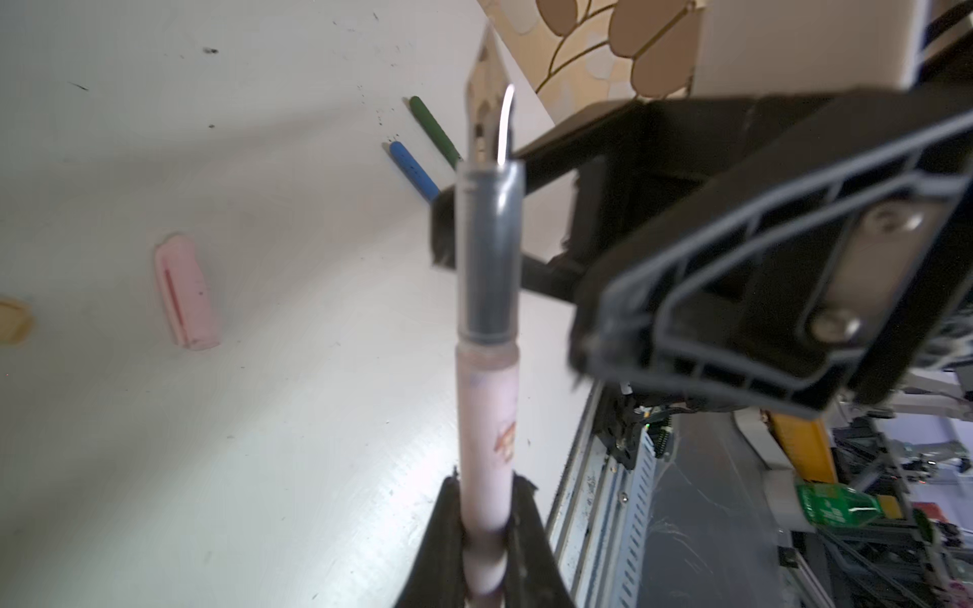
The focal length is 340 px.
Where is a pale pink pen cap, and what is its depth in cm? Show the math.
Location: (180, 279)
Edges: (169, 238), (201, 350)
Apparent span = sqrt((201 - 169)**2 + (350 - 238)**2) = 116 px
Physical span ~ 6.0 cm
Distance = focal length * physical span / apparent span = 340 * 6.0 / 116 = 17.6 cm
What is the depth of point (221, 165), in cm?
21.4
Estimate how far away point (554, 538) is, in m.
0.289
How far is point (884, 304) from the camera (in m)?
0.067
